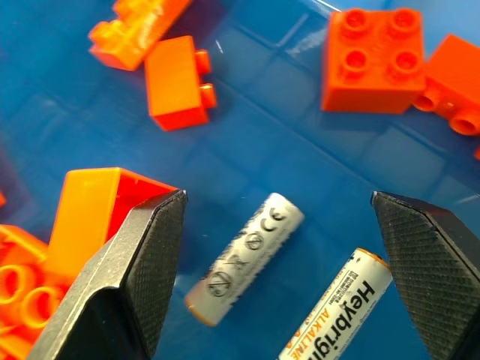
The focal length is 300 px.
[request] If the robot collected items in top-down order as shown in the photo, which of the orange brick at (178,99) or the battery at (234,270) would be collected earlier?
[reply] the orange brick
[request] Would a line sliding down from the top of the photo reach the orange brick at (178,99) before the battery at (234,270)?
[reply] yes
